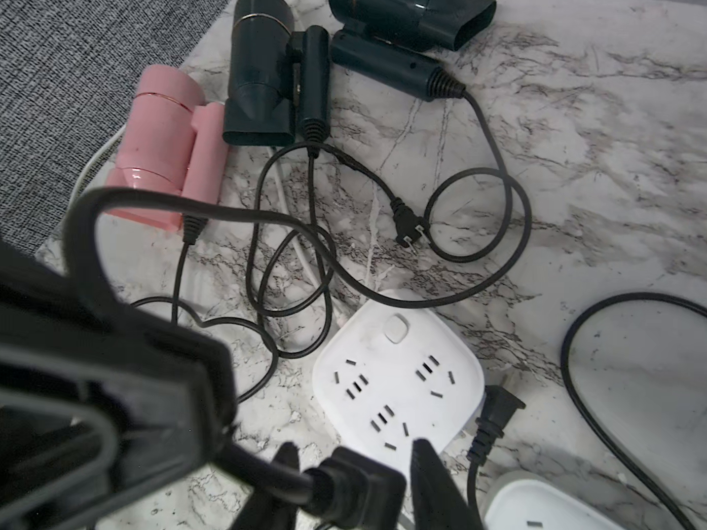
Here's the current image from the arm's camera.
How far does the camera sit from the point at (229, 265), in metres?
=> Close to 0.335 m.
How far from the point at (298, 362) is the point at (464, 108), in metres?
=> Roughly 0.261 m in a straight line.
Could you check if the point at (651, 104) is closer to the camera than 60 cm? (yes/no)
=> yes
